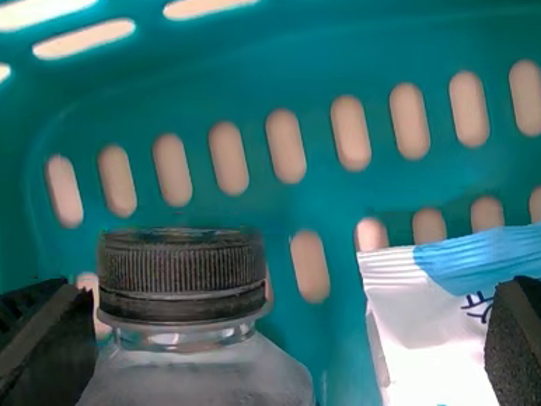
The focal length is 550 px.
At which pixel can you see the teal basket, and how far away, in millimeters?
(372, 46), 162 millimeters

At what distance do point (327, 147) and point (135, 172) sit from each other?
59 millimetres

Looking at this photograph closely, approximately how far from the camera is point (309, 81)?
165 mm

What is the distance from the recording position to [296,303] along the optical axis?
168mm

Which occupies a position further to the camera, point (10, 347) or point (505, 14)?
point (505, 14)

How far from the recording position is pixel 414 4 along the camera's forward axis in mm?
155

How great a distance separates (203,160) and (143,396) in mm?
79

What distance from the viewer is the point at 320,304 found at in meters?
0.167

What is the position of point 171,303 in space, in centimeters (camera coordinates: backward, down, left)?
(-11.2, 2.0, 2.0)

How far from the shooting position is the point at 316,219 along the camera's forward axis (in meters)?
0.166

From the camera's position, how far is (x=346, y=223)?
16.5cm

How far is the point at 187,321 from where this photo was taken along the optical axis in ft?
0.370

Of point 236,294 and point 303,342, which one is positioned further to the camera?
point 303,342

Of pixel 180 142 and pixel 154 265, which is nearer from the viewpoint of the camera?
pixel 154 265

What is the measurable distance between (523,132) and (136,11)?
111 mm

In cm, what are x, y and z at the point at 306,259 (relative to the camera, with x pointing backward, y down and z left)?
(-16.7, 1.8, -1.1)

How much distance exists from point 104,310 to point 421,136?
100 millimetres

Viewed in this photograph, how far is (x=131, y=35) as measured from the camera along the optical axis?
5.82 inches
